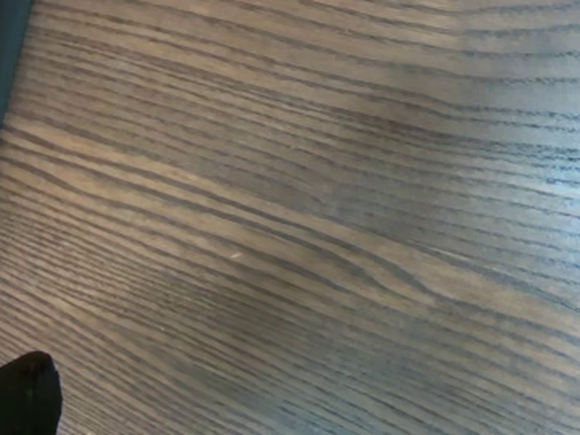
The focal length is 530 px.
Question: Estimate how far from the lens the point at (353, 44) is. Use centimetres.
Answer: 18.7 centimetres.

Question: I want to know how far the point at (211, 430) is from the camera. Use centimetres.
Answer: 20.9 centimetres.

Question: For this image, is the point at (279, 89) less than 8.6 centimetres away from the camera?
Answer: No.

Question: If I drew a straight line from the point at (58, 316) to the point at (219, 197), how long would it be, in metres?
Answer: 0.091 metres.

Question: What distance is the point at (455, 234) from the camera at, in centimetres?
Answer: 17.7 centimetres.

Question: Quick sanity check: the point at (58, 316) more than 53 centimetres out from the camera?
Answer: No.

